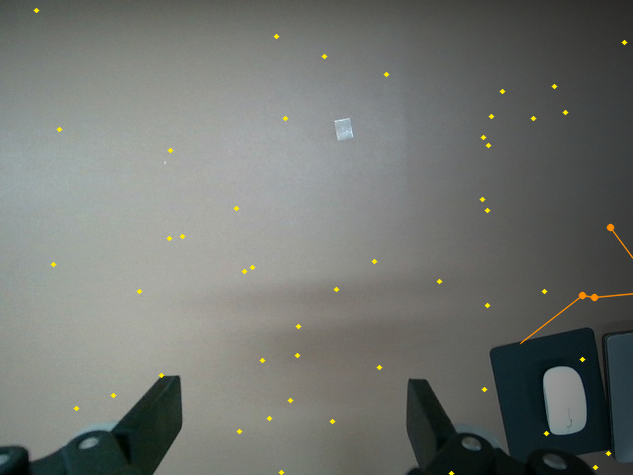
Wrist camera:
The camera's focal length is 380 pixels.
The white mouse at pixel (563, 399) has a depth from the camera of 22.9 in.
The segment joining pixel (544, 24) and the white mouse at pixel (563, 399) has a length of 21.9 in.
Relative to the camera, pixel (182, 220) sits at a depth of 23.5 in.
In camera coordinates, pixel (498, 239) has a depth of 22.9 in.
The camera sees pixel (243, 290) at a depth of 23.9 in.
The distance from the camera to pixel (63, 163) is 23.5 in.
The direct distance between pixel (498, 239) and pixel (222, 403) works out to 20.2 in.
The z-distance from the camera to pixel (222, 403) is 24.7 in.
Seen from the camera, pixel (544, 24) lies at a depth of 21.4 in.
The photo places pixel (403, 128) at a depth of 22.4 in.
